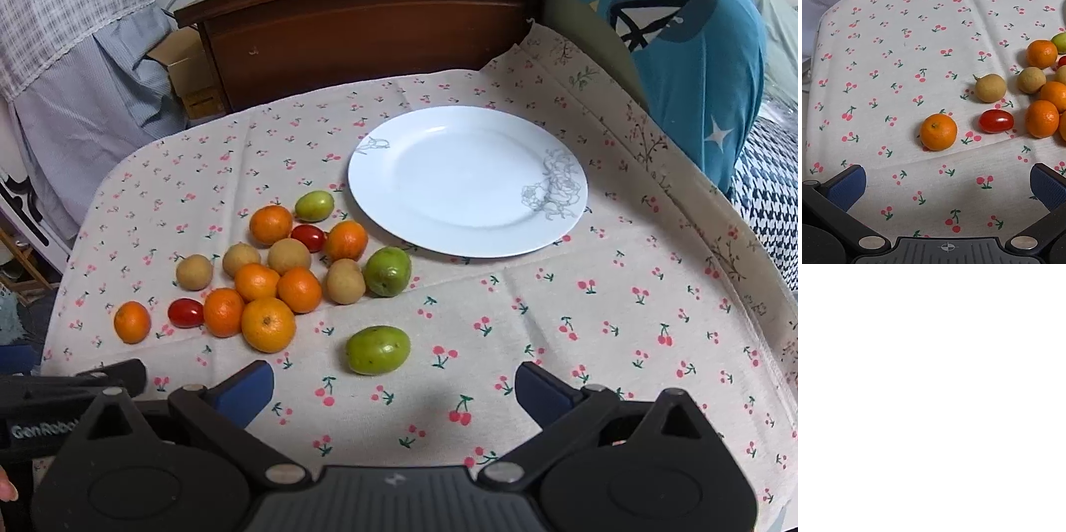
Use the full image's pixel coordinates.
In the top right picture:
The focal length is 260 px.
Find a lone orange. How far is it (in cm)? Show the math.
Pixel: (938, 131)
Opposite edges: (919, 132), (957, 132)
Span in pixels = 957 - 919 = 38 px
True span ≈ 3.2 cm
Distance from the camera = focal length · true span / span in pixels = 260 · 3.2 / 38 = 21.9 cm
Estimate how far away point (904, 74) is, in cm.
28.5
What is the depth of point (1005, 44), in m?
0.291
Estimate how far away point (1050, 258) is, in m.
0.052
